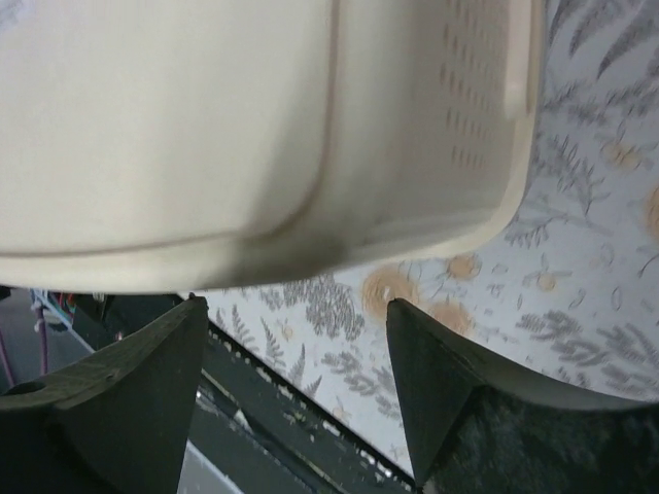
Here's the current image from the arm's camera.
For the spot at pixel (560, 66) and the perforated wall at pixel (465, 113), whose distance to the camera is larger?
the spot at pixel (560, 66)
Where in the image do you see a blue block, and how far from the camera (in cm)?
not in view
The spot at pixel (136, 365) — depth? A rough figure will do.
approximately 9 cm
